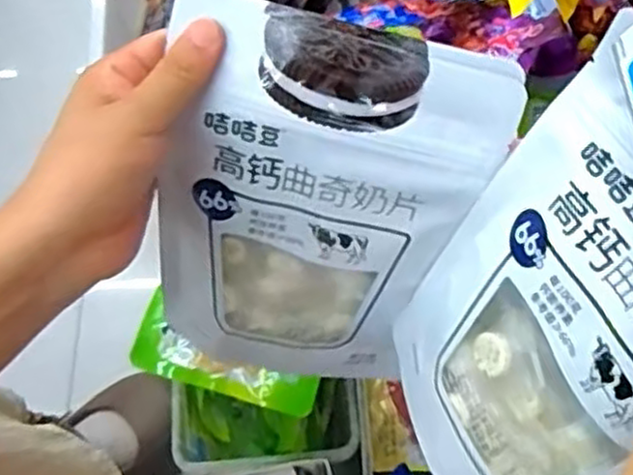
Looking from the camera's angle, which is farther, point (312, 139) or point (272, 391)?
point (272, 391)

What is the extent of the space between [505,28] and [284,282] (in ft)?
1.379

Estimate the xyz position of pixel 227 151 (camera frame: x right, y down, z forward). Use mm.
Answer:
(-43, -42, 348)

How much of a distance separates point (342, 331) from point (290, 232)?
0.084 m

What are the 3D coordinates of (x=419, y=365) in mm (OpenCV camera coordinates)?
(55, 66, 395)

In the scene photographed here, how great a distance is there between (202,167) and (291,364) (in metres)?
0.154

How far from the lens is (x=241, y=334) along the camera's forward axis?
436 millimetres

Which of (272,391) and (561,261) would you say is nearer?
(561,261)

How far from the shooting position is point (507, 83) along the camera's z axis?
308mm

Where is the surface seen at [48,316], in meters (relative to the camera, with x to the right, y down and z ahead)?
(-0.117, 0.034, 0.323)

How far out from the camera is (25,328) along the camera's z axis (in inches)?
12.53

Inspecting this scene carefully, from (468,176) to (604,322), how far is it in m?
0.086

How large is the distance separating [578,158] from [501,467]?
150 mm

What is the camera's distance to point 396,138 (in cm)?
32.8

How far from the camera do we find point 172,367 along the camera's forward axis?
1.987 feet

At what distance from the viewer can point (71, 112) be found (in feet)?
1.030

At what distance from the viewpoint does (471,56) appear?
30.7cm

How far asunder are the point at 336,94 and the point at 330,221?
6.9cm

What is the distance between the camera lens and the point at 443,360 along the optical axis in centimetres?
37.4

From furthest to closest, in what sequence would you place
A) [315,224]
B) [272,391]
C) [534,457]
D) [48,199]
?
[272,391]
[315,224]
[534,457]
[48,199]

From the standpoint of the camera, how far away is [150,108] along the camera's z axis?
311mm

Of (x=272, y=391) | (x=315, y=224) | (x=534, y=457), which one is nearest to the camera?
(x=534, y=457)

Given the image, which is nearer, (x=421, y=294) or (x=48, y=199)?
(x=48, y=199)
